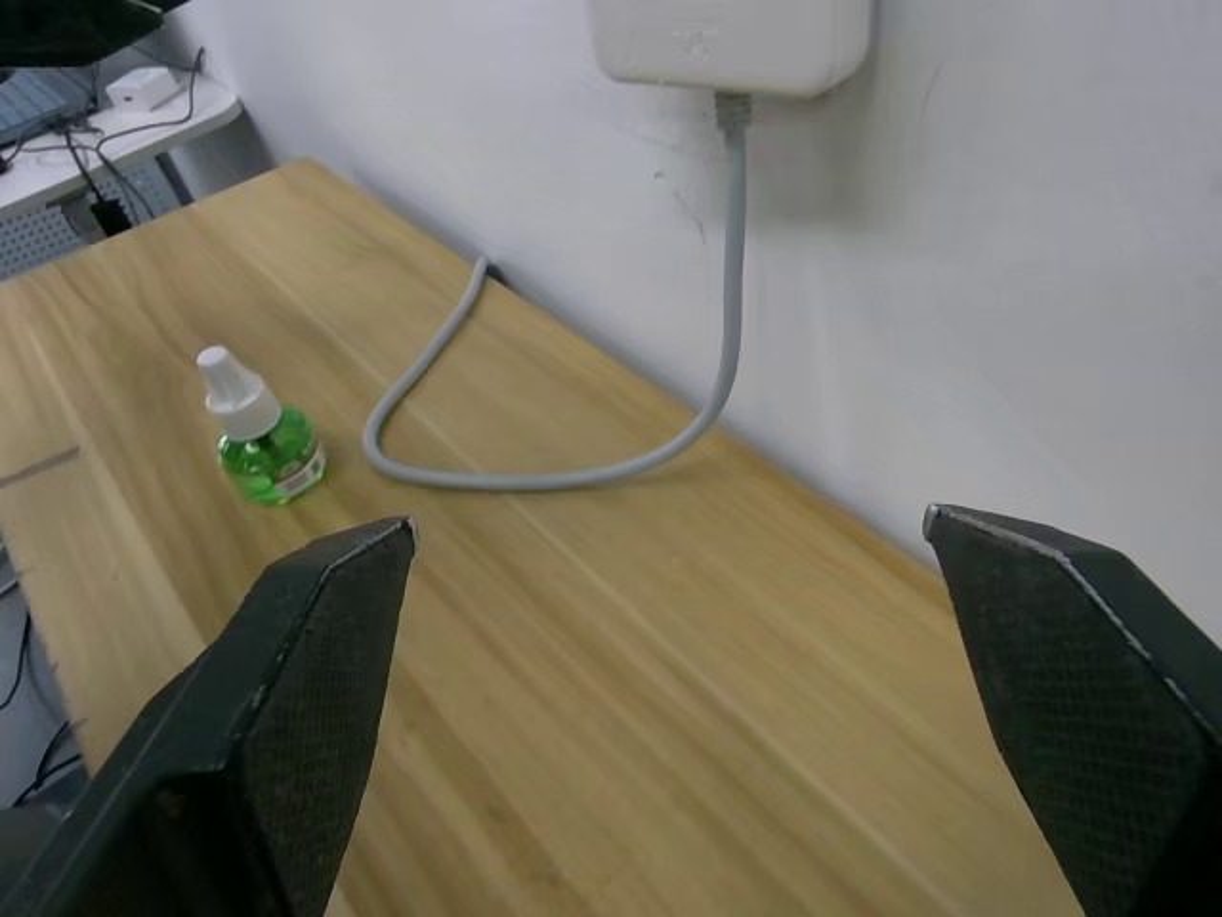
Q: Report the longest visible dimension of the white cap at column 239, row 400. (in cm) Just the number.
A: 4.4
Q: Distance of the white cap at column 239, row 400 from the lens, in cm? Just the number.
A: 33.5
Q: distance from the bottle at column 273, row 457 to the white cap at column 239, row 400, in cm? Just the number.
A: 3.2
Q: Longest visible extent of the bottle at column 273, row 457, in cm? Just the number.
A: 7.7
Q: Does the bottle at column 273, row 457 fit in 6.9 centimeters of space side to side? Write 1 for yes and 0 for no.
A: 1
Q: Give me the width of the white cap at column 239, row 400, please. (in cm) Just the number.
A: 2.7
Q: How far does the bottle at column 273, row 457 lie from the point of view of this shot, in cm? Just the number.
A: 35.1
